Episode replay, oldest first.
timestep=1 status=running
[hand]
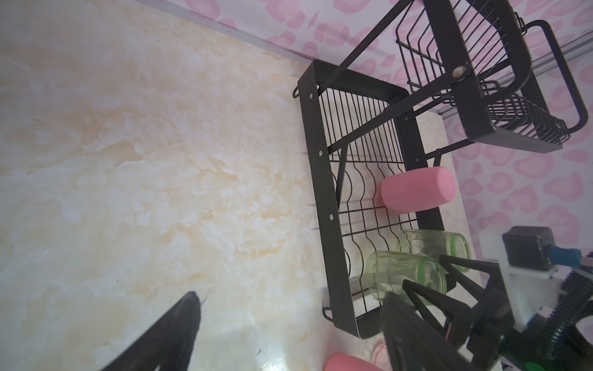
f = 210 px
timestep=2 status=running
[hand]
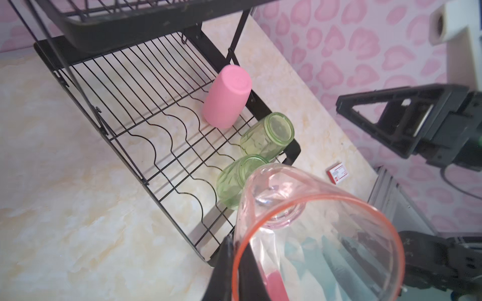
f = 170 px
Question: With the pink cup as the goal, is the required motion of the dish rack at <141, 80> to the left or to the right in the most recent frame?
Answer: Right.

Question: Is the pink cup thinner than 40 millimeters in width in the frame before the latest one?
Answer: No.

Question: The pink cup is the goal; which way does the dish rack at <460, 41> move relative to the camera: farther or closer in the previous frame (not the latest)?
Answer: Farther.

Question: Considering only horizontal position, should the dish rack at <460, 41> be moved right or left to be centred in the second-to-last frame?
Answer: Left.

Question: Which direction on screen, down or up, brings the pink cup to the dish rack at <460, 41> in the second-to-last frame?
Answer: Up.

